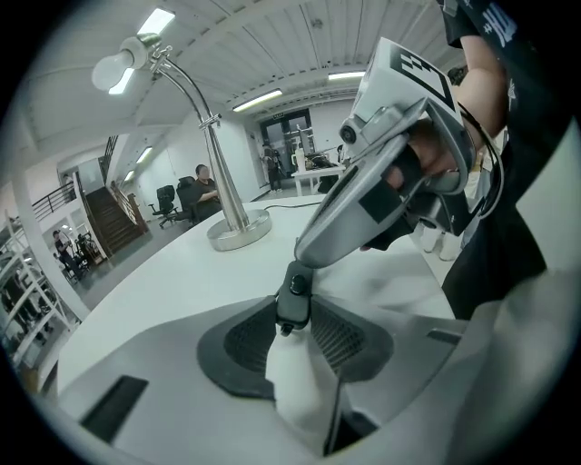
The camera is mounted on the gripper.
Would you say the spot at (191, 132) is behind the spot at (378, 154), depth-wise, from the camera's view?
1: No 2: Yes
2

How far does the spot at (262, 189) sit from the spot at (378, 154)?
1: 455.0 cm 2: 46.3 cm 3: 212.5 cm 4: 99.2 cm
1

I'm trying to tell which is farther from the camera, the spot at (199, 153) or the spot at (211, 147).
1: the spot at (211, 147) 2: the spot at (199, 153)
2

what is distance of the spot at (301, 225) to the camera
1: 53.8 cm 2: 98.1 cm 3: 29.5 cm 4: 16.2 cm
3

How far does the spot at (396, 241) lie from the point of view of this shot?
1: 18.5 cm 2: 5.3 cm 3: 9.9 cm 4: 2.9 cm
1

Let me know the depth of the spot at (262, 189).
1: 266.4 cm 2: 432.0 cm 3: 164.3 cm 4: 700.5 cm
2

